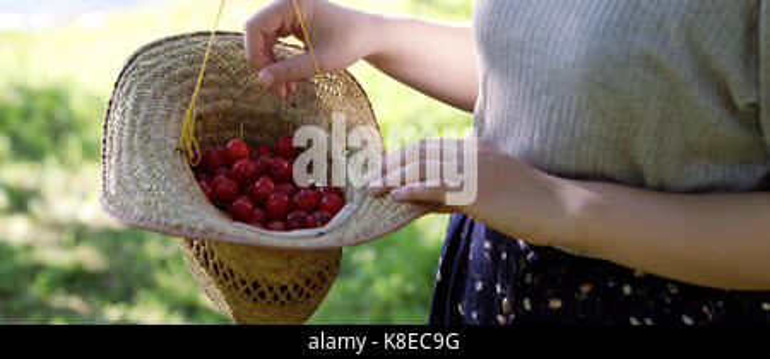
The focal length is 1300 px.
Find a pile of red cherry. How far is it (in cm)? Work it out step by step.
Position in the image: (264, 187)
Edges: (199, 163), (336, 212)
Size in the image = √((336 - 199)² + (212 - 163)²) = 145 px
True size ≈ 14.7 cm
Distance from the camera = focal length × true size / size in the image = 1300 × 14.7 / 145 = 131.8 cm
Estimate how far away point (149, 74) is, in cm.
129.0
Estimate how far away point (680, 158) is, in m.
1.061
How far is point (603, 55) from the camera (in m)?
1.043
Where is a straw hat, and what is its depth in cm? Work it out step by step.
Position in the image: (180, 200)
Edges: (132, 57), (327, 289)
Size in the image = √((327 - 132)² + (289 - 57)²) = 303 px
True size ≈ 28.3 cm
Distance from the camera = focal length × true size / size in the image = 1300 × 28.3 / 303 = 121.4 cm
